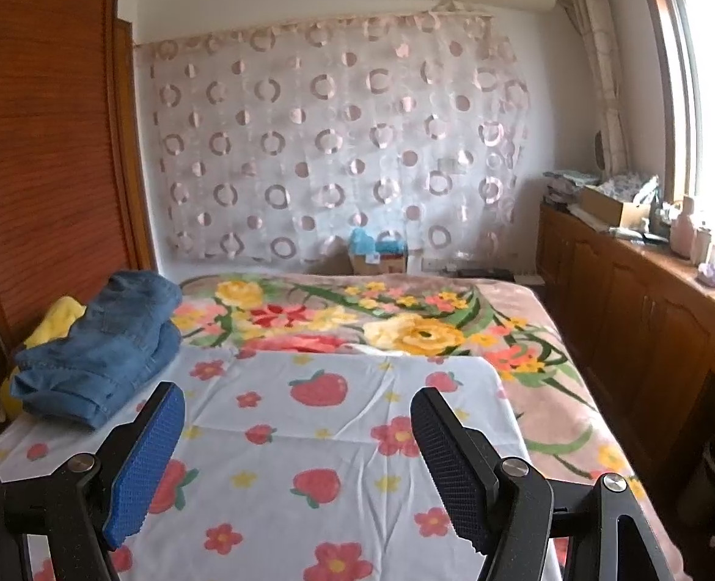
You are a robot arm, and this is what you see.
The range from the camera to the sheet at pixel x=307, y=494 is 32.4 cm.
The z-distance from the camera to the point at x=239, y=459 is 36.1 cm.
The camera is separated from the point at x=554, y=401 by 80.7 cm.
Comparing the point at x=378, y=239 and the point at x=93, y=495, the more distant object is the point at x=378, y=239.
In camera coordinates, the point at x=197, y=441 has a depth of 37.8 cm.
